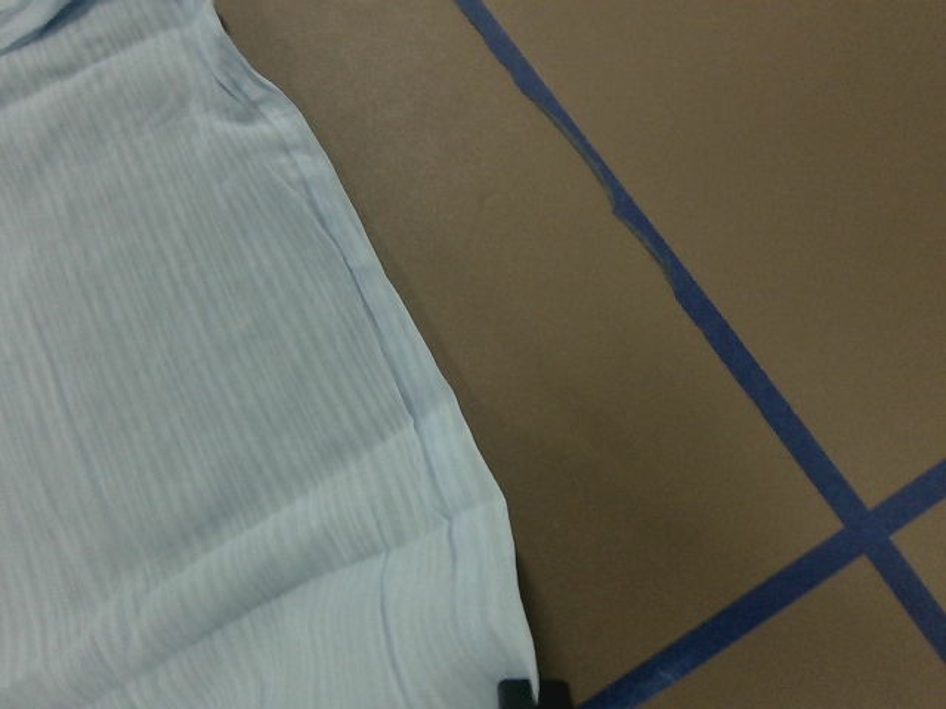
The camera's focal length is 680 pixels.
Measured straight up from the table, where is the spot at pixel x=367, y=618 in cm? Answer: 1.7cm
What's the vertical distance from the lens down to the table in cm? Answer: 24.2cm
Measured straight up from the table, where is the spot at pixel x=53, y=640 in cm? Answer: 0.0cm
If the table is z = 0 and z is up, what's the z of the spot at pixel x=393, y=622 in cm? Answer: 2.3cm
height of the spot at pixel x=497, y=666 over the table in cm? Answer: 4.5cm
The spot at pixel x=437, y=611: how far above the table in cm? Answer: 2.9cm
